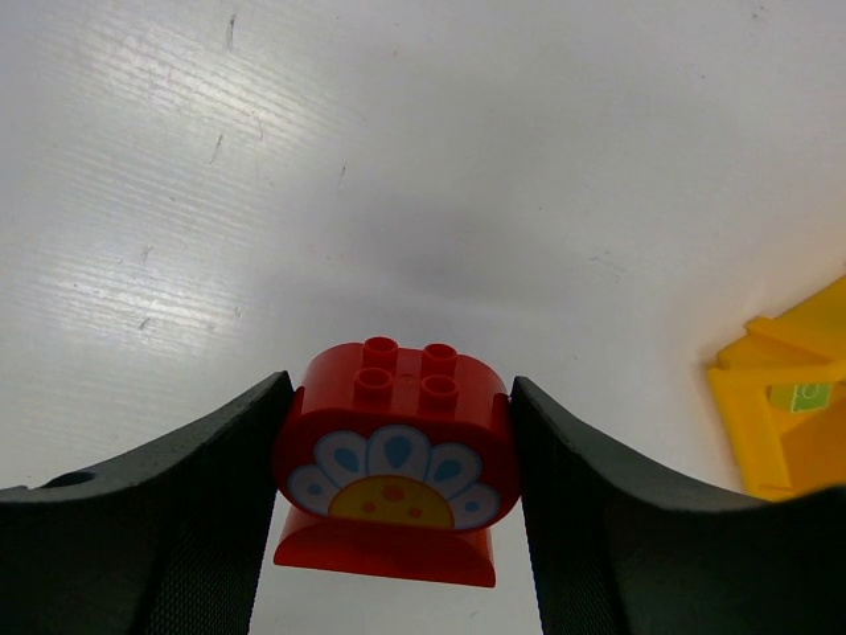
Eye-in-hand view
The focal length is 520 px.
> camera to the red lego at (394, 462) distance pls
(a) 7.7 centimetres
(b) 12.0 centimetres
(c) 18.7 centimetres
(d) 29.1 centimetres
(b) 12.0 centimetres
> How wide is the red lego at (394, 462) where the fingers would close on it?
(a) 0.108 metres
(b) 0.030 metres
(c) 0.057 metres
(c) 0.057 metres
